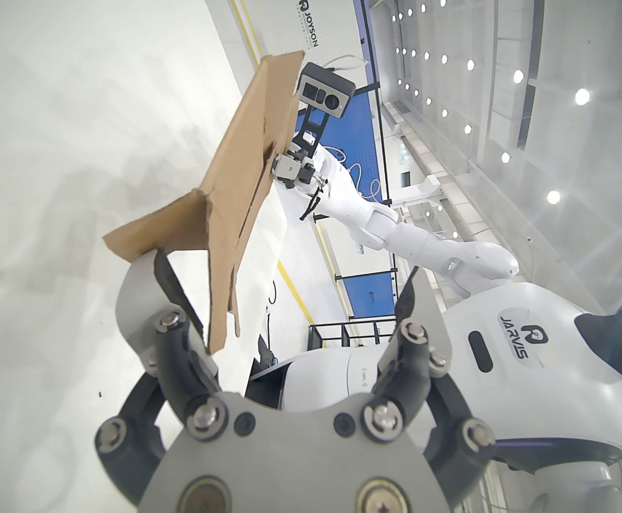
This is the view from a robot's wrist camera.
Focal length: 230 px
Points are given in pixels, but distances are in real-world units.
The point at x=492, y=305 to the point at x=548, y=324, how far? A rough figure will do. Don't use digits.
three inches
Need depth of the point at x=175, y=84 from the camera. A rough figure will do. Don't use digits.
thirteen inches
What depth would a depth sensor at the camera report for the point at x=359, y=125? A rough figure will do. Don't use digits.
one hundred six inches
